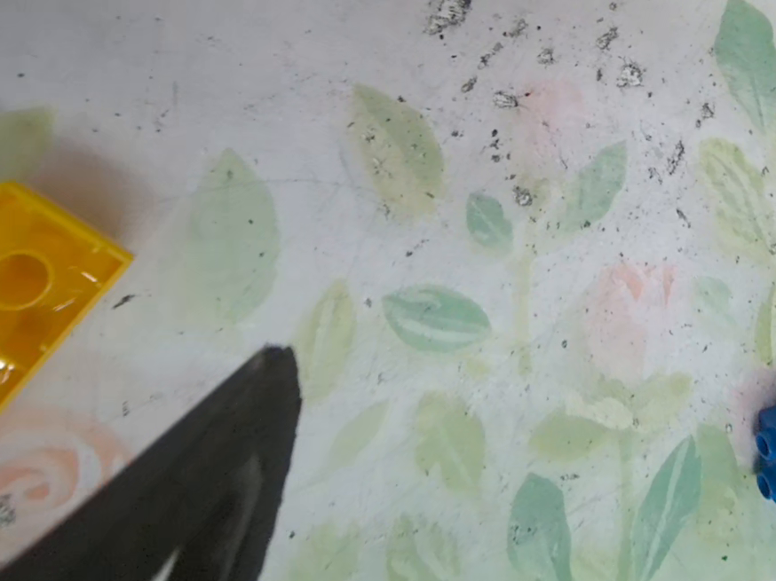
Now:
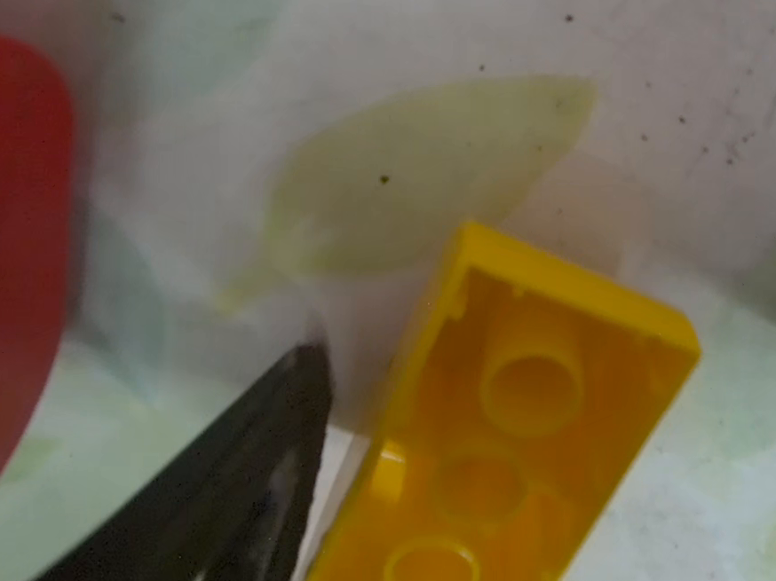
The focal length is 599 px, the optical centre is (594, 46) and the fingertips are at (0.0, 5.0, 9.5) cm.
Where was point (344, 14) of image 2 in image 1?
out of view
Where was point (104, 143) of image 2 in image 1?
out of view
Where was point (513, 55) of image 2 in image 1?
out of view
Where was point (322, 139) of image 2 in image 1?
out of view
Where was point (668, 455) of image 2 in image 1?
[188, 335]
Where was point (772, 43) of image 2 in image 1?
[160, 59]
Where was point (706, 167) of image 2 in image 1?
[144, 137]
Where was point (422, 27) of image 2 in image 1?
out of view
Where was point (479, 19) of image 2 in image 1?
out of view
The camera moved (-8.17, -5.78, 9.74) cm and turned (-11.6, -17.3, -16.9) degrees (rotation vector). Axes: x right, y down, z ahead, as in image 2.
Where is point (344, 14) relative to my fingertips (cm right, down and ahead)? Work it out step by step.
Same point in image 1: out of view, so can't triangulate
Depth by eye ≈ 8.0 cm
Right of the camera = (x − centre x) × depth ÷ focal length = (344 − 594) × 8.0 ÷ 599 = -3.3 cm
Down from the camera = (y − centre y) × depth ÷ focal length = (14 − 46) × 8.0 ÷ 599 = -0.4 cm
Offset = (right, down, depth) − fingertips = (-3.3, -0.4, 8.0) − (0.0, 5.0, 9.5) = (-3.3, -5.4, -1.5) cm
Is that point where the fingertips would close? no
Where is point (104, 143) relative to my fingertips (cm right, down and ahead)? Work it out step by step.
Same point in image 1: out of view, so can't triangulate
Depth by eye ≈ 8.3 cm
Right of the camera = (x − centre x) × depth ÷ focal length = (104 − 594) × 8.3 ÷ 599 = -6.8 cm
Down from the camera = (y − centre y) × depth ÷ focal length = (143 − 46) × 8.3 ÷ 599 = 1.3 cm
Offset = (right, down, depth) − fingertips = (-6.8, 1.3, 8.3) − (0.0, 5.0, 9.5) = (-6.8, -3.7, -1.2) cm
Is that point where the fingertips would close? no
